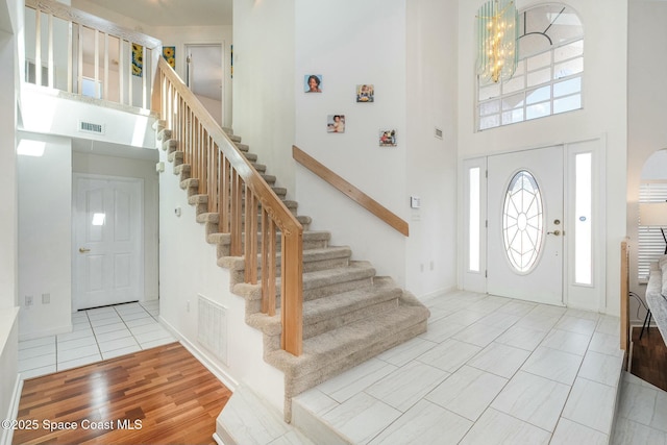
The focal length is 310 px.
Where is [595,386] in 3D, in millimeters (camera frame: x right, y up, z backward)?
(1686, -1052, -1979)

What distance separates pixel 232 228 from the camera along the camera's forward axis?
8.28 ft

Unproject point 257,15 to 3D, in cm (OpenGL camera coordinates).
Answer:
(-109, 300, -445)

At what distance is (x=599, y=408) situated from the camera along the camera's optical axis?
5.73ft

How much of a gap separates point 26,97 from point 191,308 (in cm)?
275

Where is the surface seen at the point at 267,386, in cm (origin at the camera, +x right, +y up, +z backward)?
(-44, -109, -205)

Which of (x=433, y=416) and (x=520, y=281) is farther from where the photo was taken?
(x=520, y=281)

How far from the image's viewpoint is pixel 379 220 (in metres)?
3.63

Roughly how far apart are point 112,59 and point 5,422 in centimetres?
698

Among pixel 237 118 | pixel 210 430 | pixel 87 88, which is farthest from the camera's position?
pixel 87 88

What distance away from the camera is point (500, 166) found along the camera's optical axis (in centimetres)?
423

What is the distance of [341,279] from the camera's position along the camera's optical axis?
2.88m

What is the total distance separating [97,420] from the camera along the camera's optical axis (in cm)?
205

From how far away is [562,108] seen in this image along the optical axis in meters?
3.80

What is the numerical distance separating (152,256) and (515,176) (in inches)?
223

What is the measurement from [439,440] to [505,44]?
2.93 metres

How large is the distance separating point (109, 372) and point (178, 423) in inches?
44.0

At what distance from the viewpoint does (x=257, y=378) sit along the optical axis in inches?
83.8

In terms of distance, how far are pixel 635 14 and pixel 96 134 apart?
624cm

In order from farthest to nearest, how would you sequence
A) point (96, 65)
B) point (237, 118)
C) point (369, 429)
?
point (237, 118)
point (96, 65)
point (369, 429)

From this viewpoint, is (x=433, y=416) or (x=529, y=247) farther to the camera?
(x=529, y=247)

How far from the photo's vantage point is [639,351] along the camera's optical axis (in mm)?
2846

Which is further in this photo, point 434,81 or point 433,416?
point 434,81
